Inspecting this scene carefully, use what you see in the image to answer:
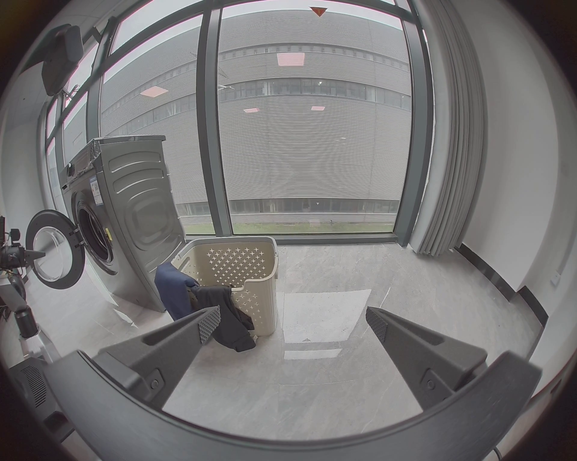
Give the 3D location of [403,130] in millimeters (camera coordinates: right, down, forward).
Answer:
(858, -748, 879)

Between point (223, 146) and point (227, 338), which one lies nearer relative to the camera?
point (227, 338)

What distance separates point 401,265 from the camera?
3.064 ft

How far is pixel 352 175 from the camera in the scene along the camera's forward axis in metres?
1.06

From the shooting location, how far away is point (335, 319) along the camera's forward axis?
639mm

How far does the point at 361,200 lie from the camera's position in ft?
3.78

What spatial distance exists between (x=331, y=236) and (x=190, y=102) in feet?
4.83

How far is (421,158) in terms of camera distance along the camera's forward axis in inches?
32.93

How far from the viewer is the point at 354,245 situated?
120.1cm

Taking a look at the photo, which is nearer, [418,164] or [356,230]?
[418,164]

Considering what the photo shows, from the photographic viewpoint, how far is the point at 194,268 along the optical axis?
0.59 meters

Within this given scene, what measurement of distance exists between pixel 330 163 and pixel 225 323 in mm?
1090

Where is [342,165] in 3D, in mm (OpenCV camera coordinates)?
(387, -462, 1034)

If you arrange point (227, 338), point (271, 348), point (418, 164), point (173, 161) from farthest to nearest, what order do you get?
point (173, 161)
point (418, 164)
point (271, 348)
point (227, 338)

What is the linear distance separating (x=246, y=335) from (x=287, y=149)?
41.67 inches

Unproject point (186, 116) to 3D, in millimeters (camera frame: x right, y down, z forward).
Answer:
(-727, -813, 828)

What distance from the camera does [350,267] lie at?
960 mm

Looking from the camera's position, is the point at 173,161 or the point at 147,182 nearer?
the point at 147,182

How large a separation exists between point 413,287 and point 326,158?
100.8 cm

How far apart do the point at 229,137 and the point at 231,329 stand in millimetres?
1112

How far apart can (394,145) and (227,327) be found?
57.33 inches

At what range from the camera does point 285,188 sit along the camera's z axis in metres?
1.12

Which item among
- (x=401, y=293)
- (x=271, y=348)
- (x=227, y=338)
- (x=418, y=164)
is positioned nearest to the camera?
(x=227, y=338)
